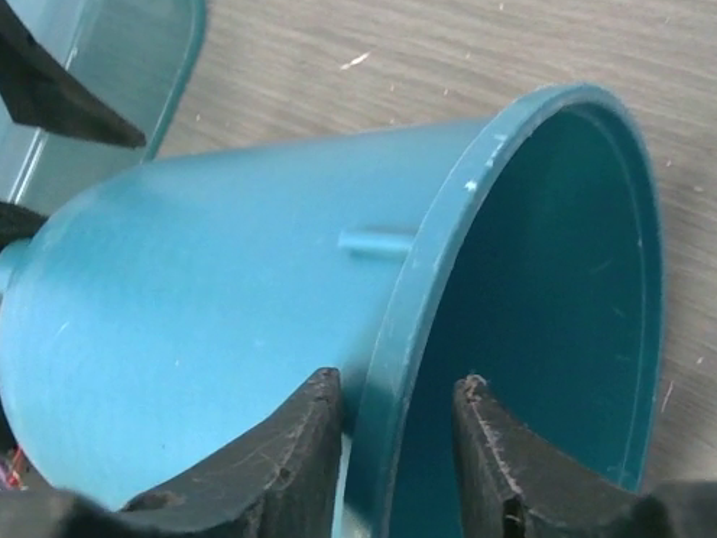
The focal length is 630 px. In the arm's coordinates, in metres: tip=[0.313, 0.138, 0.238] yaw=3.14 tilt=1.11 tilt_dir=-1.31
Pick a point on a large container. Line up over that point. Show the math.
Large container: pixel (418, 255)
Spot straight below the gripper: (396, 388)
Error right in the picture ≈ 0.014 m
Error up in the picture ≈ 0.027 m
Picture right, in the arm's axes = (cos(yaw), sin(yaw)) = (cos(3.14), sin(3.14)) = (-1.000, 0.002)
Picture up, in the arm's axes = (-sin(yaw), cos(yaw)) = (-0.002, -1.000)
Move = error right × picture right + error up × picture up = 0.014 × (-1.000, 0.002) + 0.027 × (-0.002, -1.000) = (-0.014, -0.027) m
Target = tip + move = (0.313, 0.138) + (-0.014, -0.027) = (0.299, 0.111) m
Distance to move = √((-0.014)² + (-0.027)²) = 0.030 m
Already lined up (within 0.02 m)? 0.030 ≥ 0.02, so no
